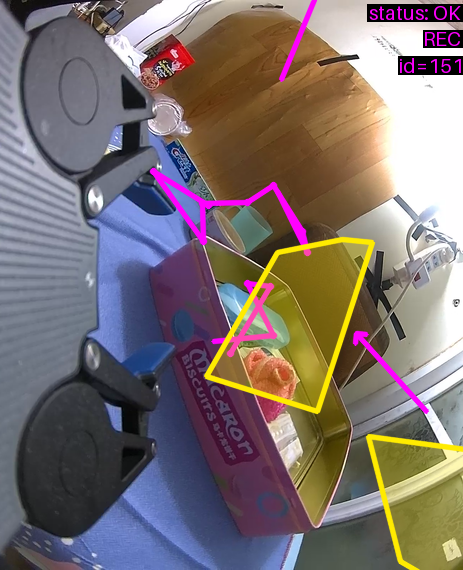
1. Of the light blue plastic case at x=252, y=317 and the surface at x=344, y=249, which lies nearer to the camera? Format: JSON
{"value": "light blue plastic case at x=252, y=317"}
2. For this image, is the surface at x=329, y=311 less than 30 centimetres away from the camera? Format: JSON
{"value": false}
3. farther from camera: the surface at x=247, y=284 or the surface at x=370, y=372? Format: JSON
{"value": "surface at x=370, y=372"}
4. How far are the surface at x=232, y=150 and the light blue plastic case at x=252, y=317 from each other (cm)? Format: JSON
{"value_cm": 46.9}
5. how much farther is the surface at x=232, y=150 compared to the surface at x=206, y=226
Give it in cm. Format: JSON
{"value_cm": 19.8}
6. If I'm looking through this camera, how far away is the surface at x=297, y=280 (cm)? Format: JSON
{"value_cm": 54.4}
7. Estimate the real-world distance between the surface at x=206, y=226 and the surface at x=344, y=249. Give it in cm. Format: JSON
{"value_cm": 31.4}
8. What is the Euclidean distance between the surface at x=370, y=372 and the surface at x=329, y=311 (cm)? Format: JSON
{"value_cm": 19.2}
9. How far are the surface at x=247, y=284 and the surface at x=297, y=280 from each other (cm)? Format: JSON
{"value_cm": 17.7}
